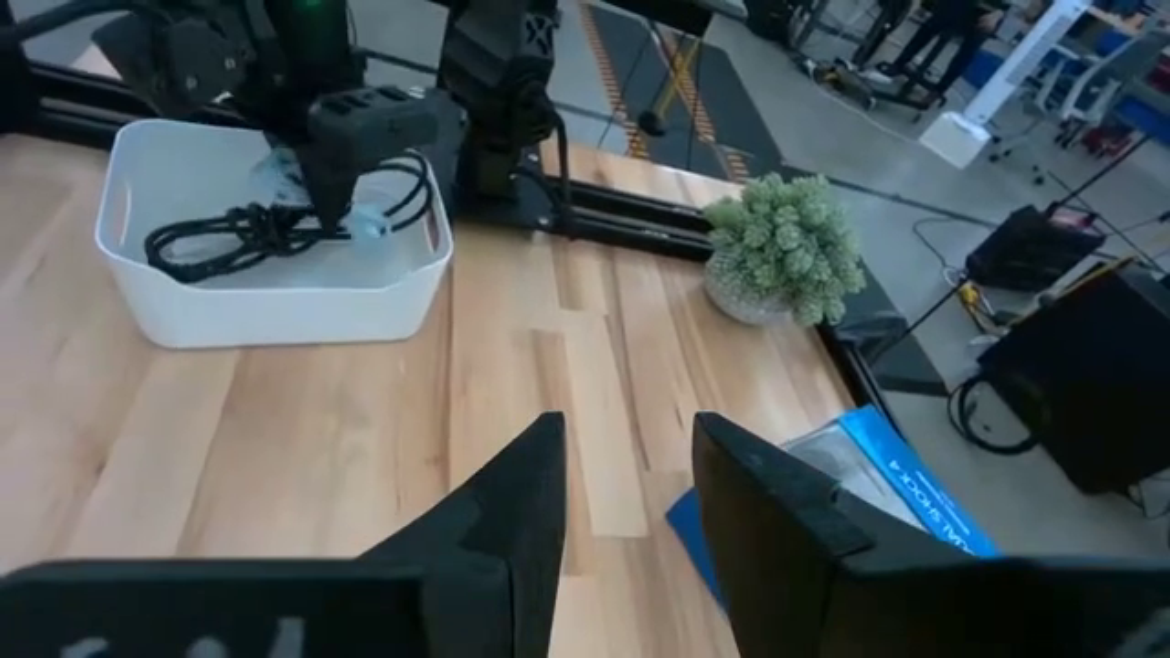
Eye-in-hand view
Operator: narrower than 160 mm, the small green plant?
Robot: yes
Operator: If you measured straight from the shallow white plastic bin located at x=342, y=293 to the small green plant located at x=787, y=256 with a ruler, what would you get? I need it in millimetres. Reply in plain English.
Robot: approx 356 mm
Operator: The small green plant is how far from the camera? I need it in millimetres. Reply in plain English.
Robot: I'd say 505 mm.
